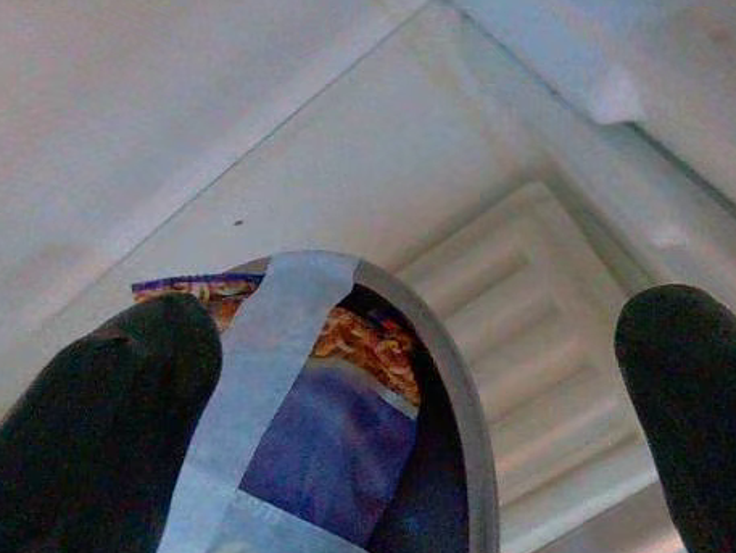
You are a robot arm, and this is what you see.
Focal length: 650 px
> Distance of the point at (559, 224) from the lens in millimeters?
333
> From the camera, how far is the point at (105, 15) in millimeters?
249
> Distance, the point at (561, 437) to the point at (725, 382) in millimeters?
217
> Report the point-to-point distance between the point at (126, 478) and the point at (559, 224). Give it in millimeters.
294
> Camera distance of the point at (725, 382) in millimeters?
73
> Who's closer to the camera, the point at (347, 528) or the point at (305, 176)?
point at (347, 528)
